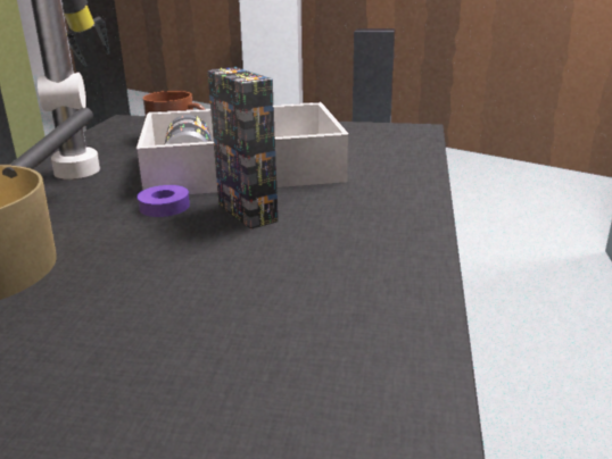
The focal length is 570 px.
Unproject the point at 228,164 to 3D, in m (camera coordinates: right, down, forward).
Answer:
(-0.100, -0.084, 0.731)

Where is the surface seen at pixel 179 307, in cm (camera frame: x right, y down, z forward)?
(-12.5, 7.6, 56.4)

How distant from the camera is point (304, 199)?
0.808m

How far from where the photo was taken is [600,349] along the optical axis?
163.1cm

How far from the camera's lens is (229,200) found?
0.758 metres

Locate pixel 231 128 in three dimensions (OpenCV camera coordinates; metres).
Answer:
(-0.091, -0.123, 0.696)

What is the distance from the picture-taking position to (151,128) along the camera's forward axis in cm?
95.7

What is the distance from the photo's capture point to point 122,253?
26.26 inches

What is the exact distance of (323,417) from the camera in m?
0.429

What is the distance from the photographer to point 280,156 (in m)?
0.830

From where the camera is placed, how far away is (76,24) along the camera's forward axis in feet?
4.005

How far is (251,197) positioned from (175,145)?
16.7 centimetres

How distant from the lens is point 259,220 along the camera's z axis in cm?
72.4
